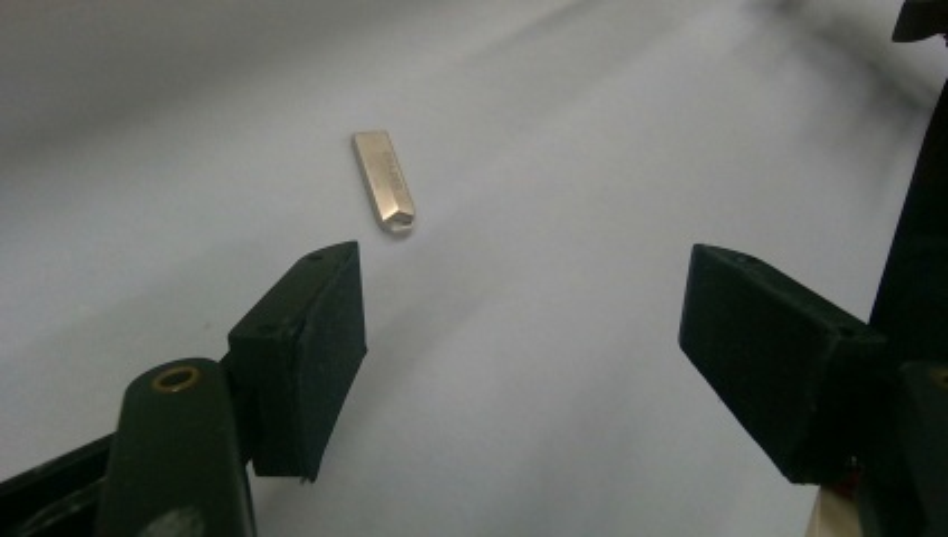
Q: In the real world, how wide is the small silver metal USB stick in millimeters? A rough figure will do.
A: 13 mm
